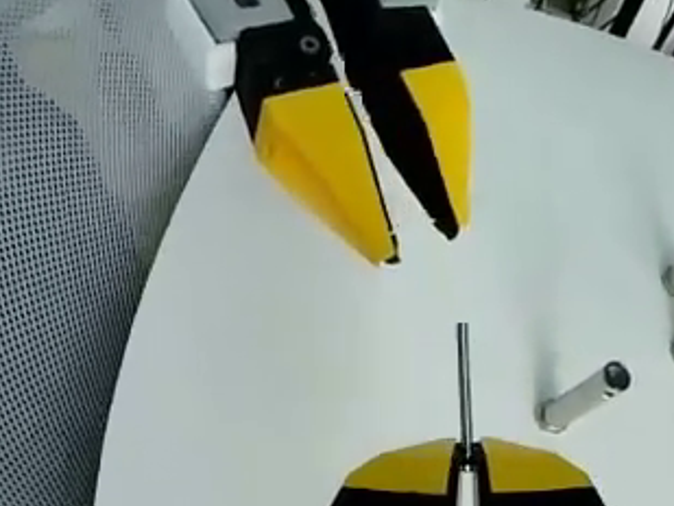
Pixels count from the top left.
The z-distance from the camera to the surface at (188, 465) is 184 millimetres.
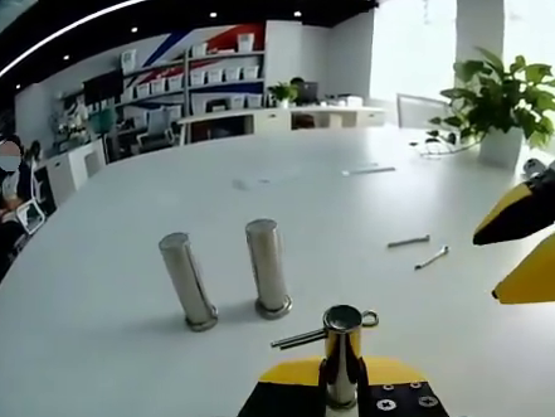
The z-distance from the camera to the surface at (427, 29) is 2493 millimetres.
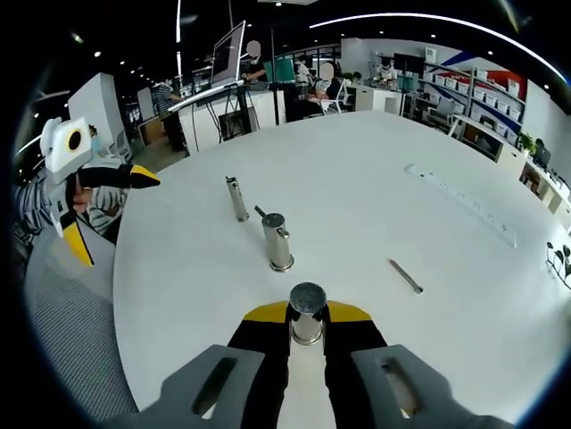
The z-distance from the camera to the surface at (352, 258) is 199 millimetres.
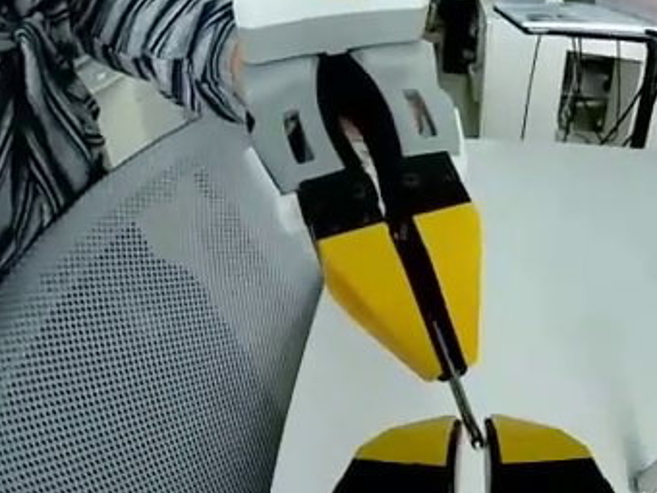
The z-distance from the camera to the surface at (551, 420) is 203 millimetres.
